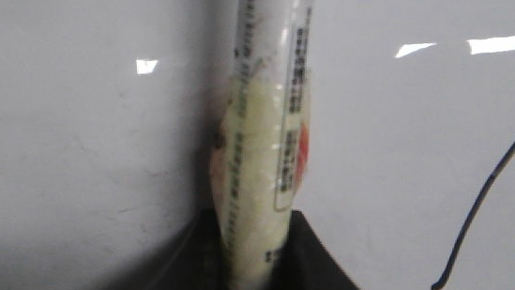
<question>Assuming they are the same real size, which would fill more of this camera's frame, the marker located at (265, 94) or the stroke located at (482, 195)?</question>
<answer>the marker</answer>
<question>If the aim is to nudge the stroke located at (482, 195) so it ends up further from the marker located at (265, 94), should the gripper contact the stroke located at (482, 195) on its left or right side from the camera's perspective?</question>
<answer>left</answer>
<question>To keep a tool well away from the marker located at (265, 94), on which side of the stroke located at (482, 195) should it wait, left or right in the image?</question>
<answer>right</answer>
